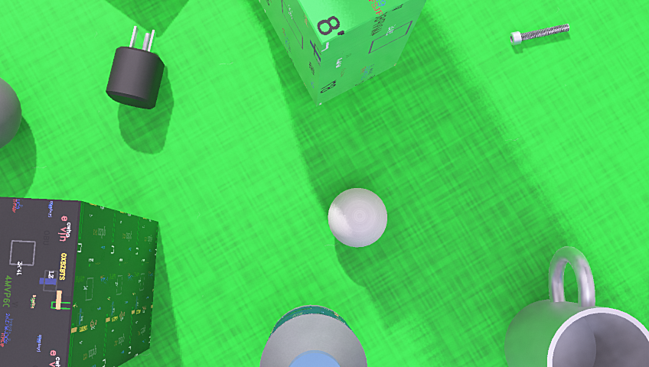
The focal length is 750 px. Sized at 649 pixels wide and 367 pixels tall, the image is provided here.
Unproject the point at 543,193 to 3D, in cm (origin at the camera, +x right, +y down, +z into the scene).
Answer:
(15.7, 0.7, 54.0)

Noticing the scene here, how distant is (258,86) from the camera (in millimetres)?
542

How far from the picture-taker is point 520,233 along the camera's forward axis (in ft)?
1.761

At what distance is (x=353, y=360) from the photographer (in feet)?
1.346

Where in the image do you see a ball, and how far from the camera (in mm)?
[357, 217], 494 mm

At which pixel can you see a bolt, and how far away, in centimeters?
(537,34), 54.5 centimeters

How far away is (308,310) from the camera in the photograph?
1.526ft

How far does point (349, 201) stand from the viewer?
19.63 inches

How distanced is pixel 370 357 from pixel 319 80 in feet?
0.649

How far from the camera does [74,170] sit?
0.532 meters

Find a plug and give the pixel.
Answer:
[136,73]

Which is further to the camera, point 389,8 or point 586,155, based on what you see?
point 586,155

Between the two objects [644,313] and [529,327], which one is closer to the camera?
[529,327]

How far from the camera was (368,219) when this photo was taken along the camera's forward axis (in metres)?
0.495

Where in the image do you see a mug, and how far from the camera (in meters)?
[583,336], 0.527 meters

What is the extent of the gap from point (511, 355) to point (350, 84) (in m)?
0.217

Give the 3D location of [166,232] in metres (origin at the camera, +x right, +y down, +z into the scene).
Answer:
(-0.111, 0.034, 0.530)

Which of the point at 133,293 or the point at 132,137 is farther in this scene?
the point at 132,137

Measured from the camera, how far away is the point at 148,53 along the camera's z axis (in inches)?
19.92

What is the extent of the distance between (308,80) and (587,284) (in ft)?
0.729

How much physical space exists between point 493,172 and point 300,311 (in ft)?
0.579
